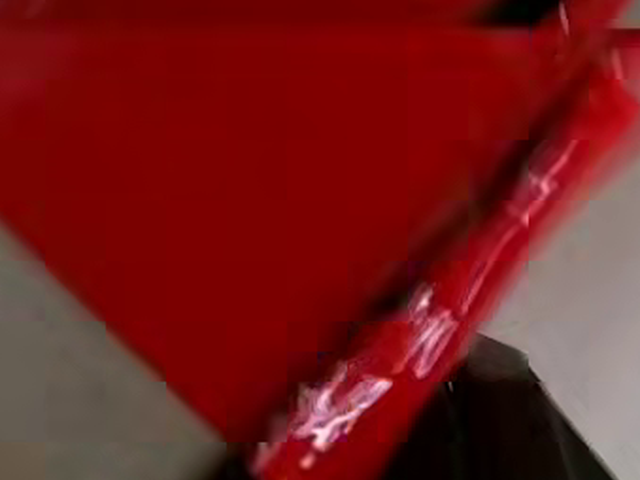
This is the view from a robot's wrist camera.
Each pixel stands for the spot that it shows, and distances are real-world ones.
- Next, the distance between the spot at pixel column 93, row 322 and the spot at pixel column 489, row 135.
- around 3.7 centimetres
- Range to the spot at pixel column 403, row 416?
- around 6.2 centimetres
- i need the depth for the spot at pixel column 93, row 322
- around 6.4 centimetres
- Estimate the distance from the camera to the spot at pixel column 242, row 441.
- around 6.2 centimetres
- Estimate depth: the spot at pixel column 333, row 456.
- around 6.0 centimetres
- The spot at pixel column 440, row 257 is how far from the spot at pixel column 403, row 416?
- around 1.4 centimetres
